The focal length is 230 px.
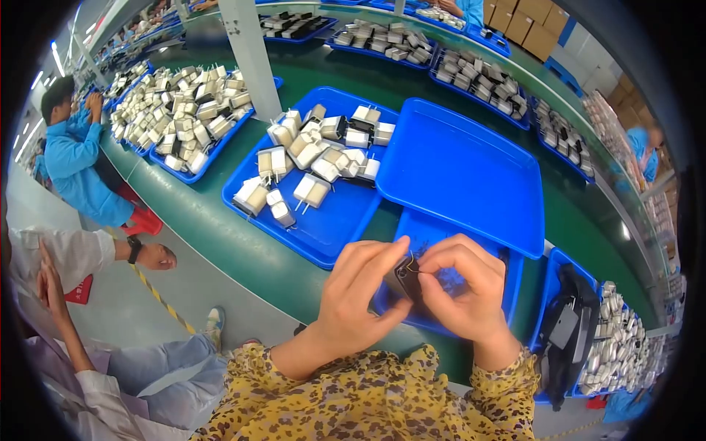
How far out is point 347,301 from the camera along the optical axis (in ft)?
0.575

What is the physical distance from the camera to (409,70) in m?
0.631

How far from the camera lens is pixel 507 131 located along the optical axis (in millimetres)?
547

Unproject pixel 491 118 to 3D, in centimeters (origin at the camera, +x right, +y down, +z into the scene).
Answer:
(44.6, -33.3, 56.0)

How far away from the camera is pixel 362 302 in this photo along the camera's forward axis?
177 millimetres

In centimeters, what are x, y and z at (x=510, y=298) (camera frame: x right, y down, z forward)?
(27.7, 13.2, 30.5)

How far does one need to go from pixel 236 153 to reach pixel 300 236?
0.251 meters

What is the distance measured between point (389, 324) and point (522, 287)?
0.288 metres

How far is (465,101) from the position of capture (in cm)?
57.7

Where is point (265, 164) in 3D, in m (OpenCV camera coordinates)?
(-0.140, -0.096, 0.340)

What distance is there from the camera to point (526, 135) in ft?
1.843

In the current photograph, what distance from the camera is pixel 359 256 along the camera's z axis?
0.648ft

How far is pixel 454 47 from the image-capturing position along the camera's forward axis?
0.788 m

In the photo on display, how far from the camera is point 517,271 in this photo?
31.9cm
